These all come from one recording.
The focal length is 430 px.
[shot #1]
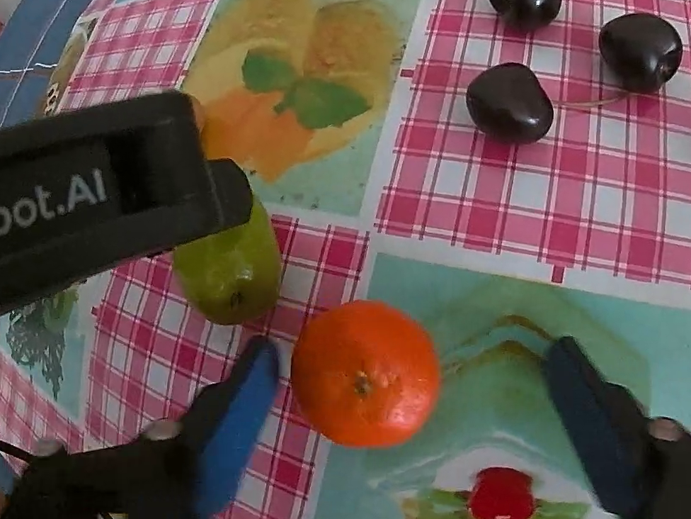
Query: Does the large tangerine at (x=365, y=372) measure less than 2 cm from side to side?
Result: no
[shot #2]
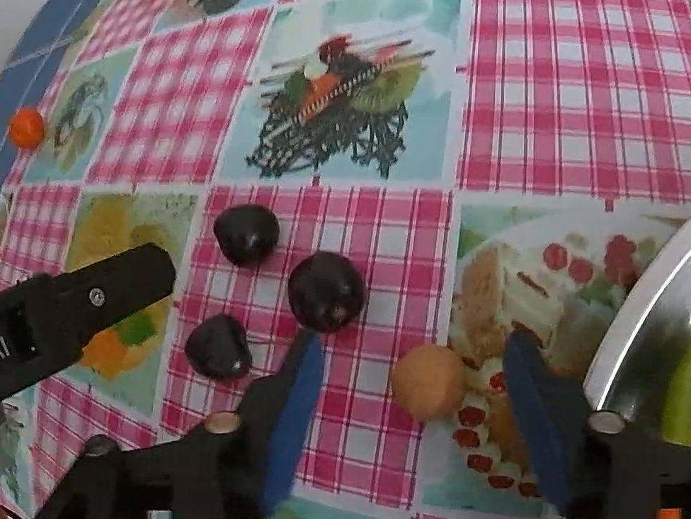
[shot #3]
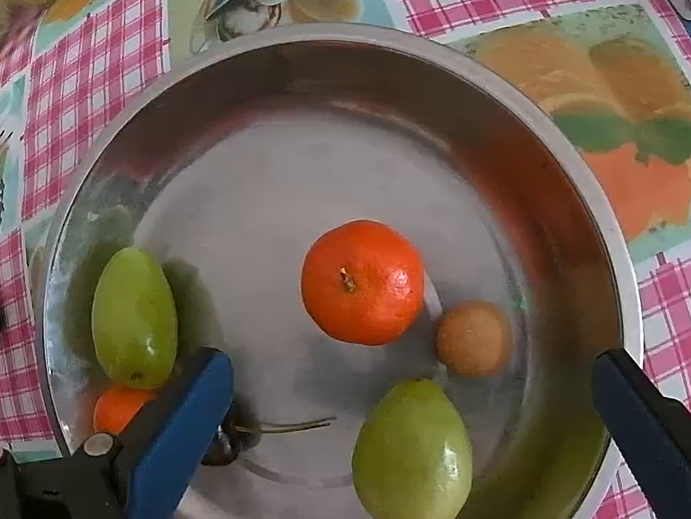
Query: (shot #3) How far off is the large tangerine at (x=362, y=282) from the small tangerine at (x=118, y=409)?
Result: 11.0 cm
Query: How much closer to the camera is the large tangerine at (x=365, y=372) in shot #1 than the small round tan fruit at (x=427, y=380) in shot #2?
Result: 2.9 cm
